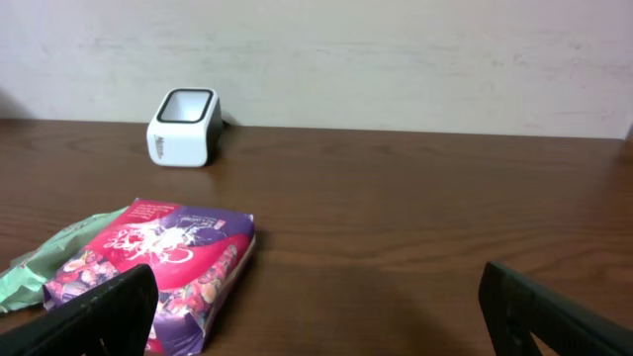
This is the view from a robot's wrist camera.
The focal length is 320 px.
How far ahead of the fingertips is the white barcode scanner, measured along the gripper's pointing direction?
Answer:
About 369 mm.
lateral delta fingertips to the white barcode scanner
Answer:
Roughly 184 mm left for the white barcode scanner.
